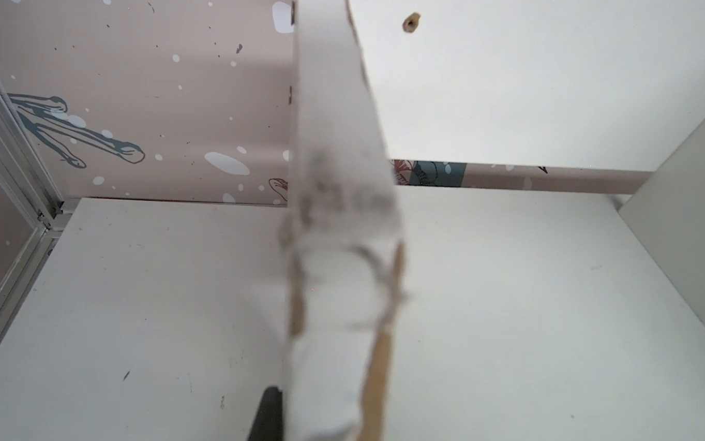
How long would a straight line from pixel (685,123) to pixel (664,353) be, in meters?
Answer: 0.09 m
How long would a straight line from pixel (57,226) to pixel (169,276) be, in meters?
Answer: 0.21 m
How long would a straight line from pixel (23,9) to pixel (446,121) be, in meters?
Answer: 0.44 m
